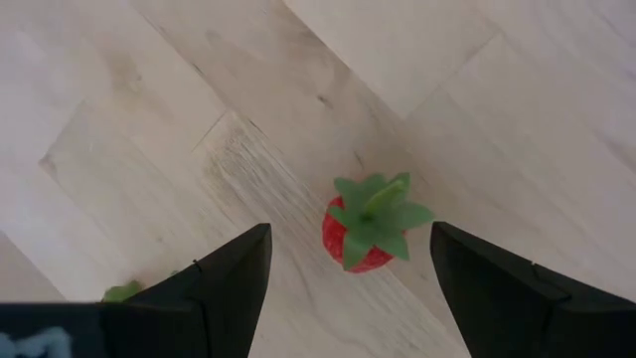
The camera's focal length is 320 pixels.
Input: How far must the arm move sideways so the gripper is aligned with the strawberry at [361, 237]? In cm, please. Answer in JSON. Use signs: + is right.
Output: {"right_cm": 0.4}
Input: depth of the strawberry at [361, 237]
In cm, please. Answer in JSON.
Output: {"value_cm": 11.4}
